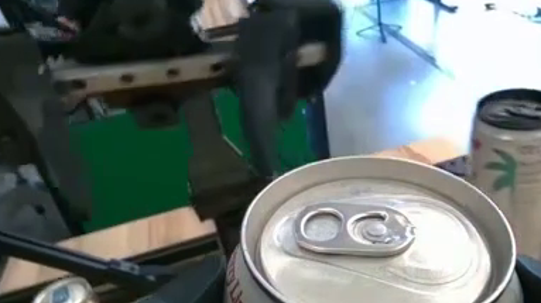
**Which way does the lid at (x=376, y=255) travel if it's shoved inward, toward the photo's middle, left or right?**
left

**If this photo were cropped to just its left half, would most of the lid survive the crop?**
no

